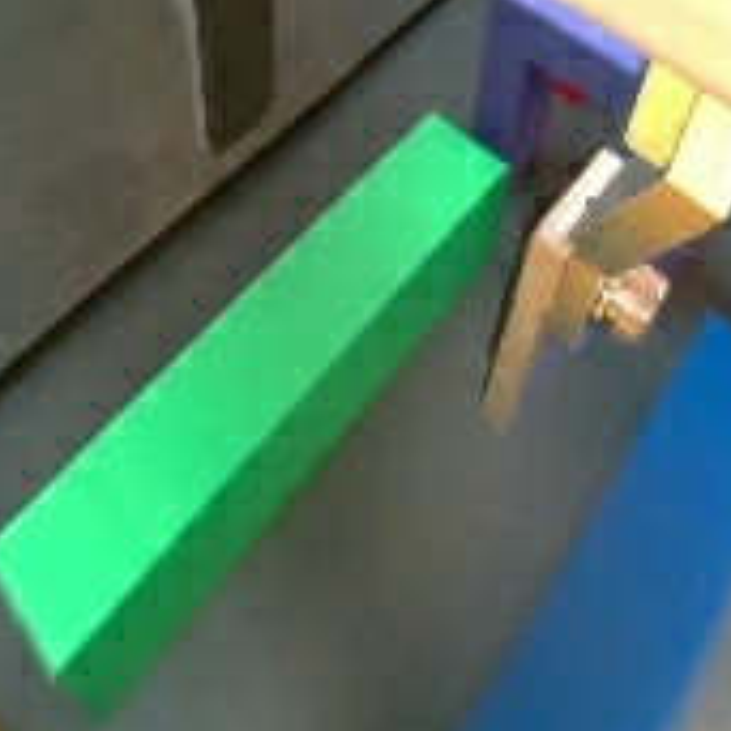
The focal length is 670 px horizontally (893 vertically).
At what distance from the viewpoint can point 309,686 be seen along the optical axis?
7.82 inches

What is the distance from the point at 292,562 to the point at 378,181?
0.108 metres

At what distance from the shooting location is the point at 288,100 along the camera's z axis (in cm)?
30.5

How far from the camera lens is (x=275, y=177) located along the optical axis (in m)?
0.302

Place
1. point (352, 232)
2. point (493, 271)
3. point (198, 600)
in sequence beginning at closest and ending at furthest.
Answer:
point (198, 600) → point (352, 232) → point (493, 271)

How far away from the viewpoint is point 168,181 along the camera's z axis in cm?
27.2

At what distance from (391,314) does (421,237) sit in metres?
0.024

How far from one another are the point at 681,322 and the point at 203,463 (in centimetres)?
19.3

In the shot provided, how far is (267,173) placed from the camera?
0.304 metres

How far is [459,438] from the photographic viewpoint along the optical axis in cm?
24.2

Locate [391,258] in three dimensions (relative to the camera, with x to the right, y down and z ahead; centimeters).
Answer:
(0.8, -2.7, 23.2)

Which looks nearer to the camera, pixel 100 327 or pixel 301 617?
pixel 301 617

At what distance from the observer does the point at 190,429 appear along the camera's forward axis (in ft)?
0.641

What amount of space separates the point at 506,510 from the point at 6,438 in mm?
178

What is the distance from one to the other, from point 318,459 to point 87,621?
90 mm

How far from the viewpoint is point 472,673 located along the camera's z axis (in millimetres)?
203

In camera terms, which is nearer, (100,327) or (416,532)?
(416,532)

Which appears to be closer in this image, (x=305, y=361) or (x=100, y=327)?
(x=305, y=361)

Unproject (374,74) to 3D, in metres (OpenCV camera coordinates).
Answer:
(0.004, -0.111, 0.342)

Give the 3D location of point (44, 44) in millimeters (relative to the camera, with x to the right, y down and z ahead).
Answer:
(-120, -90, 242)

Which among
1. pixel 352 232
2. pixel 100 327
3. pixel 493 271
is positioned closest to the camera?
pixel 352 232

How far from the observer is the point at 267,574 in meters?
0.214

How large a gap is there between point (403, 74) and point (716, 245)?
156mm
